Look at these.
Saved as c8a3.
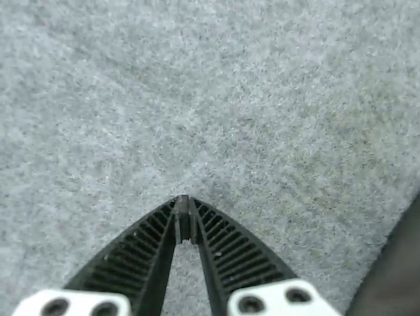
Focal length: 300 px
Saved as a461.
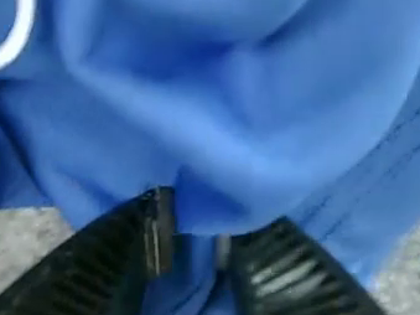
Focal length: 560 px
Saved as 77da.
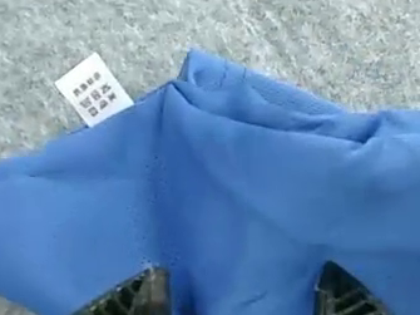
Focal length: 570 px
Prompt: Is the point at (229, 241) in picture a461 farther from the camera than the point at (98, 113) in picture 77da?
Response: no

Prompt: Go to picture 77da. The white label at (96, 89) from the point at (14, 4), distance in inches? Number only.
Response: 1.3

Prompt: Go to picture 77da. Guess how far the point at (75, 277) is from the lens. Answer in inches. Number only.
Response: 5.6

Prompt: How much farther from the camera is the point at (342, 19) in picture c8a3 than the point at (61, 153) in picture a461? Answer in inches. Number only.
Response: 1.3

